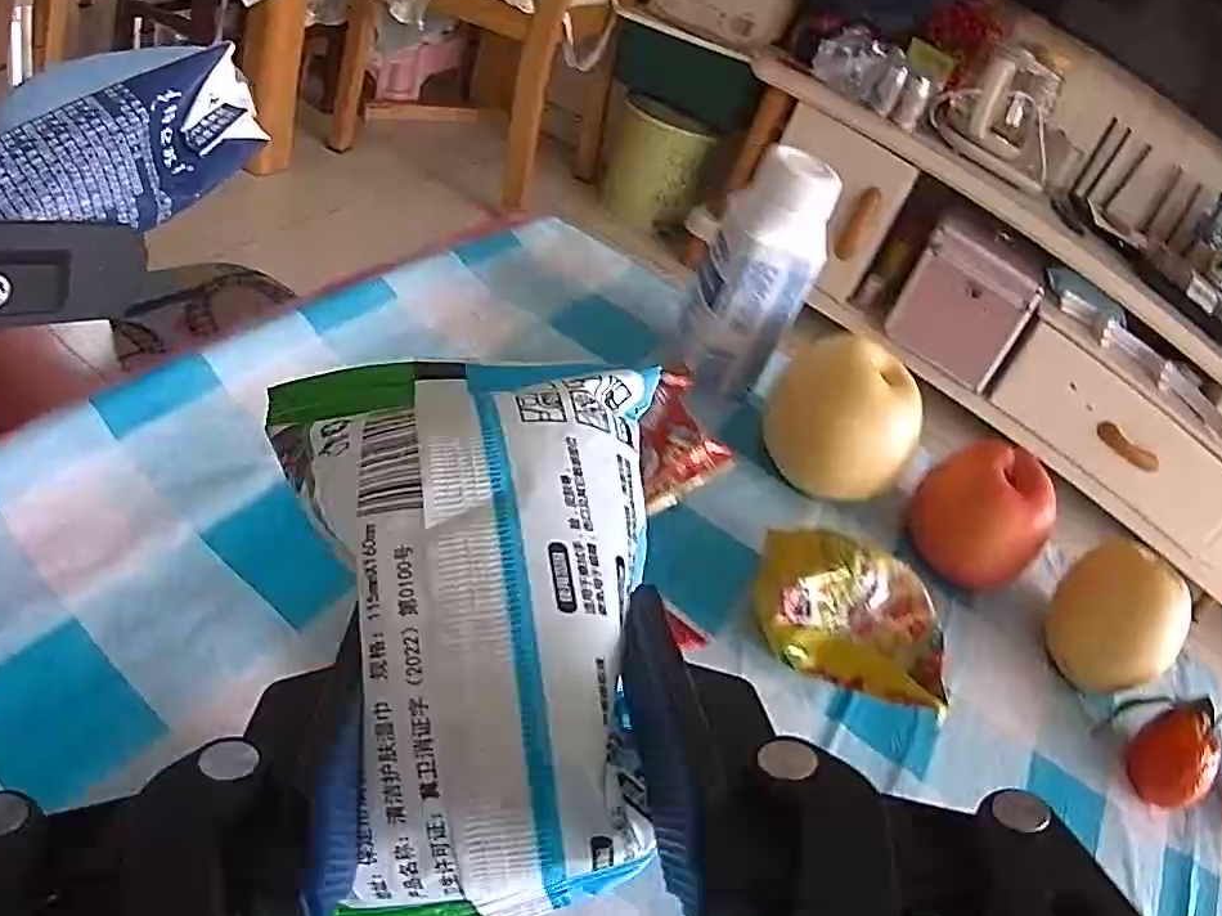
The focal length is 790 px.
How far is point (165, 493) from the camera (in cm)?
28.1
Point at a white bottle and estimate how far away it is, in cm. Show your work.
Position in the image: (759, 279)
Edges: (704, 261), (801, 306)
Size in pixels = sqrt((801 - 704)^2 + (306 - 261)^2) = 107 px
Physical size: about 5.4 cm
Depth = focal length * physical size / size in pixels = 790 * 5.4 / 107 = 39.9 cm
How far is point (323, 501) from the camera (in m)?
0.12
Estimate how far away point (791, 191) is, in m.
0.34
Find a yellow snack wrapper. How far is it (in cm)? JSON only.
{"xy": [856, 613], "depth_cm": 29.4}
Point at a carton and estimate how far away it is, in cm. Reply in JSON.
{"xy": [98, 137], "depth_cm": 13.1}
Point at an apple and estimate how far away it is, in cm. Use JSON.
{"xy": [984, 512], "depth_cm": 32.5}
